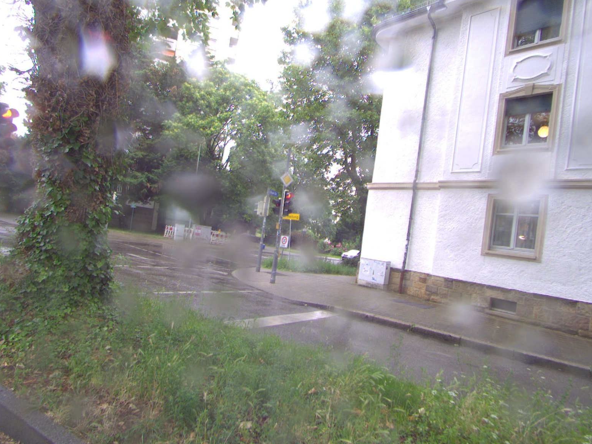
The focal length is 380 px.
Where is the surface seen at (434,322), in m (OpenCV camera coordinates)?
(3.26, 2.29, 9.00)

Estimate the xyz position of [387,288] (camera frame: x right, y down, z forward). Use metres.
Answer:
(3.35, 2.36, 13.92)

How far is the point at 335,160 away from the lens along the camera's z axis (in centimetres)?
2174

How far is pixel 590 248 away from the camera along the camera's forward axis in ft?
32.8

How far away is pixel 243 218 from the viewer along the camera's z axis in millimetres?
49470

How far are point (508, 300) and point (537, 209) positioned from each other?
2.73m

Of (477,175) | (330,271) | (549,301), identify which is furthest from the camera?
(330,271)

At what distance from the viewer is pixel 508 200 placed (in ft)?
37.8

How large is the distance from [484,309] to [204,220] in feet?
107

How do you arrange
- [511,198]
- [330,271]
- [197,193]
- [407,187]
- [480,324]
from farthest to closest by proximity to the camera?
1. [197,193]
2. [330,271]
3. [407,187]
4. [511,198]
5. [480,324]

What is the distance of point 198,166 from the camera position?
32502 mm

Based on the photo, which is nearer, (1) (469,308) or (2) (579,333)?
(2) (579,333)

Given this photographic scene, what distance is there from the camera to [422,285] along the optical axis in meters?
13.1

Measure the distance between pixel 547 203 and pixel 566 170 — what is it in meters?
0.95

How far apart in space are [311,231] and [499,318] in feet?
151

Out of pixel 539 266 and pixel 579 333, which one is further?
pixel 539 266

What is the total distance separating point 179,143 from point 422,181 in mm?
27155

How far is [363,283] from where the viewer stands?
47.1 feet

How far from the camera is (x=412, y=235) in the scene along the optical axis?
1366 cm

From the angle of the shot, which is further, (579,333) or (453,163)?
(453,163)

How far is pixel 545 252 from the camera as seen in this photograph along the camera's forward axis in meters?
10.6

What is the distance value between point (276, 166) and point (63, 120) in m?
32.7

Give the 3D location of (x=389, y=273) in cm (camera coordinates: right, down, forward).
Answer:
(342, 184, 1394)
